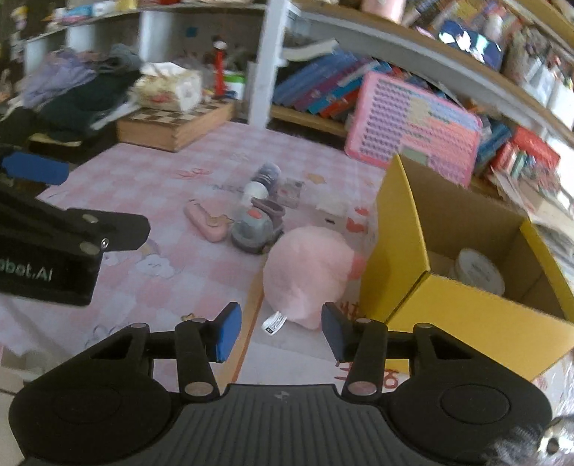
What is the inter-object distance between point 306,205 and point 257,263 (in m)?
0.139

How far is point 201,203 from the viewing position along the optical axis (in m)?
0.341

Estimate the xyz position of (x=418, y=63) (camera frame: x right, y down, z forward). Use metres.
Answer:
(0.374, -0.483, 0.614)

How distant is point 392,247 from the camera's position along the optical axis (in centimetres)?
22.6

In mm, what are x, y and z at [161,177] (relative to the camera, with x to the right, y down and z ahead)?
(-186, -85, 378)

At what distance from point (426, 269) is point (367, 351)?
9.3 centimetres

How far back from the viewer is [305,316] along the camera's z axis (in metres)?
0.216

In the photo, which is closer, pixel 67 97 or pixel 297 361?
pixel 297 361

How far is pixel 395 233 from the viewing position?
232 mm

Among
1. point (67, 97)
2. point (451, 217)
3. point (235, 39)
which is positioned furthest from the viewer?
point (235, 39)

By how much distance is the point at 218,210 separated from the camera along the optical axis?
0.343m

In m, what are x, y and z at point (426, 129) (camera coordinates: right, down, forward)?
(0.318, -0.236, 0.543)

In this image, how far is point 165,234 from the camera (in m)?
0.290

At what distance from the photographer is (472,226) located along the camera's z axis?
0.327 metres

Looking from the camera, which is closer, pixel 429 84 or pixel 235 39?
pixel 429 84

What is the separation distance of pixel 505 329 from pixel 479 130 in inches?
22.65

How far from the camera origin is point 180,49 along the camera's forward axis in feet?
2.513

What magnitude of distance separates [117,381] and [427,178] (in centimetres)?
35.6

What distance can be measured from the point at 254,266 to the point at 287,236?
0.072 meters

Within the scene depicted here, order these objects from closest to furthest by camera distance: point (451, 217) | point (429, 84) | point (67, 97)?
point (451, 217), point (67, 97), point (429, 84)

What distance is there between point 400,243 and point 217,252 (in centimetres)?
18.1

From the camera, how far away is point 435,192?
31.9 centimetres
